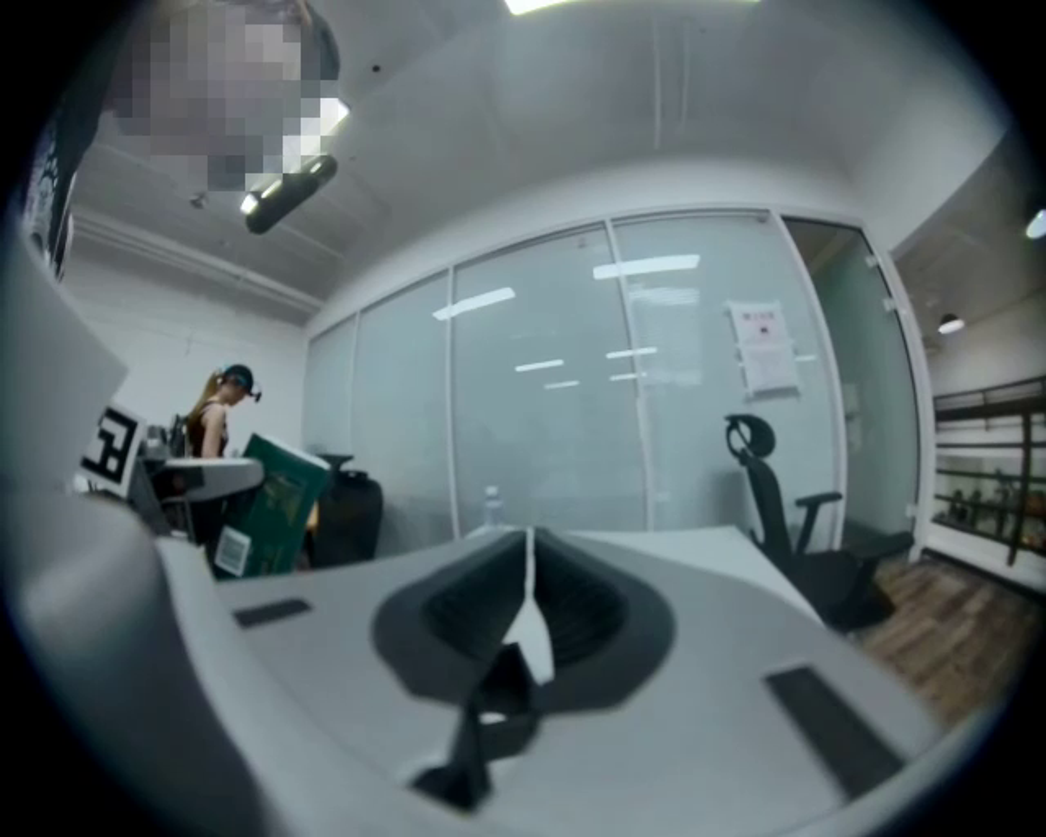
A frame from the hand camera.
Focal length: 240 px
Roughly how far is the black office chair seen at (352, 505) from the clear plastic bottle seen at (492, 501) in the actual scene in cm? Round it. 52
